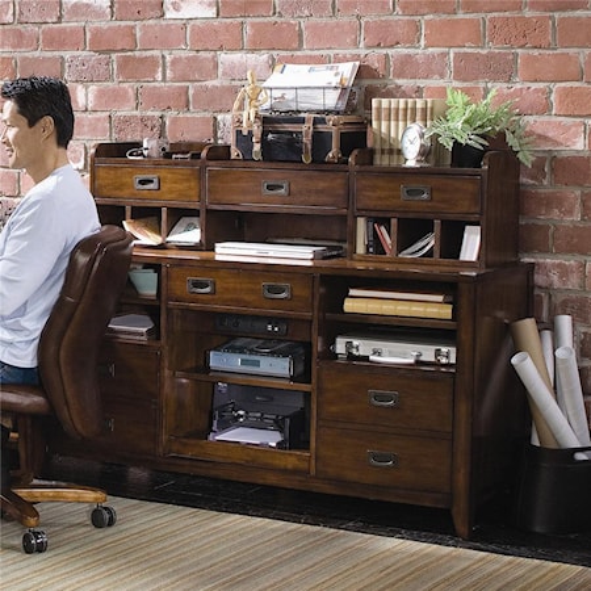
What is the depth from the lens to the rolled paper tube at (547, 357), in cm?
632.6
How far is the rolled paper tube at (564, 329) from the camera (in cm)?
632.6
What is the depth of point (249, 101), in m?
6.730
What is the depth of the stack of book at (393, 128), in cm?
648.3
